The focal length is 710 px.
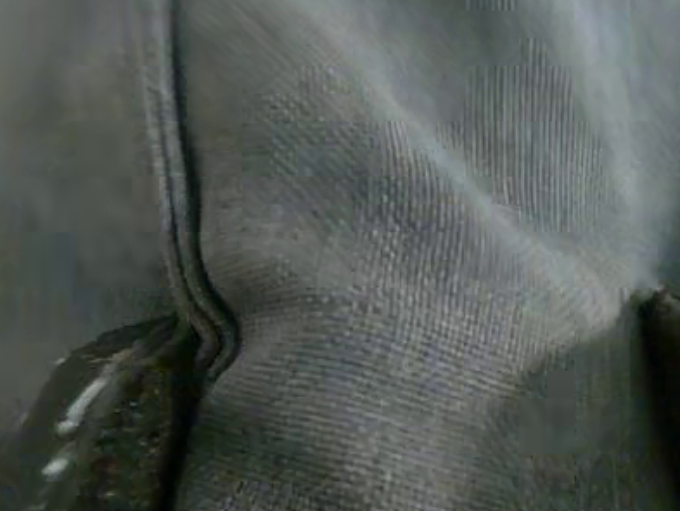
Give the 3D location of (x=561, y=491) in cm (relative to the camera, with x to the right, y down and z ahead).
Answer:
(2.6, 2.8, 8.1)

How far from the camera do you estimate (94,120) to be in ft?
0.357

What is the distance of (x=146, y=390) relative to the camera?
0.262 ft

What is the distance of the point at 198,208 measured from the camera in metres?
0.091

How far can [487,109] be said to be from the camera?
101 mm

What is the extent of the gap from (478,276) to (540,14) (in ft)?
0.150

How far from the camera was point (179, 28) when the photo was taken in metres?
0.092

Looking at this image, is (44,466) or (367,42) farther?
(367,42)

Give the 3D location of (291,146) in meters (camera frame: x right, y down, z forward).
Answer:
(-0.006, -0.013, 0.087)

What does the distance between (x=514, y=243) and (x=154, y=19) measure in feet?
0.180

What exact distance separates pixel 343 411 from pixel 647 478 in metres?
0.042

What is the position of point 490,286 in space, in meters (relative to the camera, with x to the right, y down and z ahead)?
(0.018, 0.004, 0.085)

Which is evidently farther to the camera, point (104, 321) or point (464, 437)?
point (104, 321)

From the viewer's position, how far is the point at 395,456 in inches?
2.84

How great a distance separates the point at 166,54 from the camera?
92 mm

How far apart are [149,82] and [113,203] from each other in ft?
0.075

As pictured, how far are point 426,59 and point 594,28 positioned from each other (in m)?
0.030

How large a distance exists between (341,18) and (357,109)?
1.6cm

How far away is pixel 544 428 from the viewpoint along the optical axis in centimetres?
8.3

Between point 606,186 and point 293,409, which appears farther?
point 606,186

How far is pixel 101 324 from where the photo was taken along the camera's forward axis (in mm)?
112
